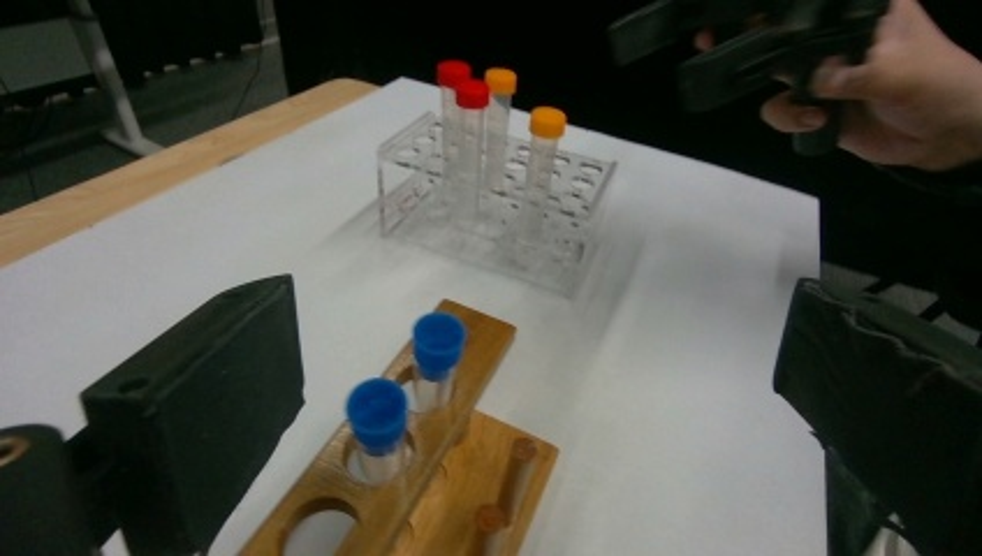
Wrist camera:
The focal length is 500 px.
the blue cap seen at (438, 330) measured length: 2cm
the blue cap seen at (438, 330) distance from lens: 16cm
